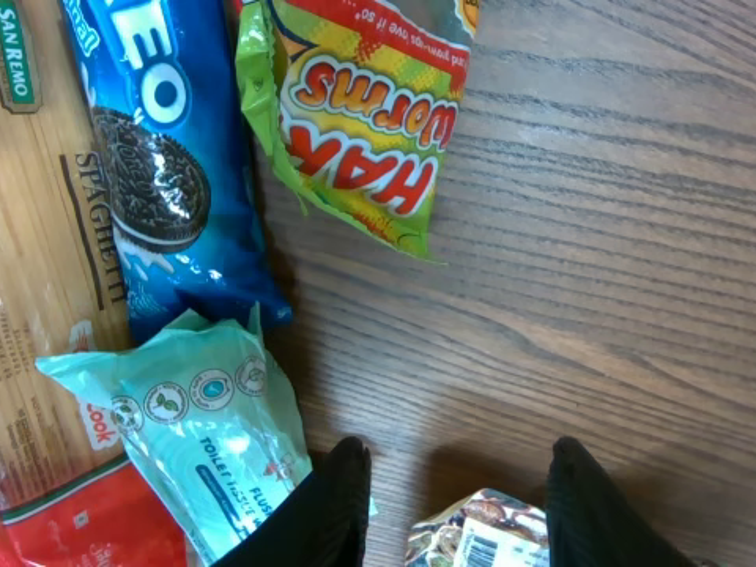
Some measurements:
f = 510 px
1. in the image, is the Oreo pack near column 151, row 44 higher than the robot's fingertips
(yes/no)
yes
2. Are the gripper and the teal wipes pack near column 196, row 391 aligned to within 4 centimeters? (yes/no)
no
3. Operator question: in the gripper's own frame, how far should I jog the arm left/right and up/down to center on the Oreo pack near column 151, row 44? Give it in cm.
8.9 centimeters to the left and 7.0 centimeters up
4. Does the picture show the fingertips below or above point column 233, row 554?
above
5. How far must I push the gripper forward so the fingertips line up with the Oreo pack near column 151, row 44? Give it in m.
roughly 0.097 meters
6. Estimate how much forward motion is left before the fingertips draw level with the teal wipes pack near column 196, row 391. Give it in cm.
roughly 6.9 centimeters
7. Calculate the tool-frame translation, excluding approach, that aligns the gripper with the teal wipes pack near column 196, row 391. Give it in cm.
8.7 centimeters to the left and 3.7 centimeters down
